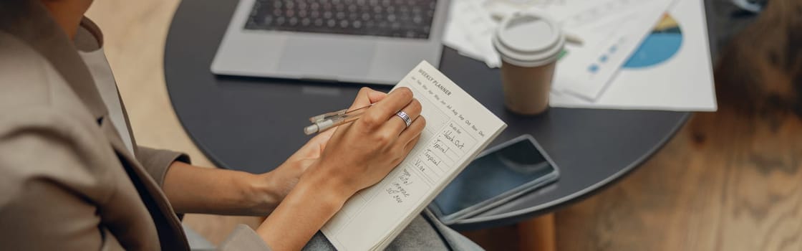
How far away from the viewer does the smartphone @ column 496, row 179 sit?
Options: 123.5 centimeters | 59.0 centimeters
123.5 centimeters
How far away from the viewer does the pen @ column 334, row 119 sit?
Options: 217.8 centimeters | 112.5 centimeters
112.5 centimeters
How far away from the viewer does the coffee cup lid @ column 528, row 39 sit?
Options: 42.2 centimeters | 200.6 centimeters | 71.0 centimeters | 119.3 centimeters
119.3 centimeters
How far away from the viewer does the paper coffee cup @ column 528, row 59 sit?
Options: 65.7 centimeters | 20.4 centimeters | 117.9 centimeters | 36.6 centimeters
117.9 centimeters
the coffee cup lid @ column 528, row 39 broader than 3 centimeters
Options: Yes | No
Yes
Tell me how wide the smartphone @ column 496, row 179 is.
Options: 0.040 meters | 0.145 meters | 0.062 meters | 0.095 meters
0.062 meters
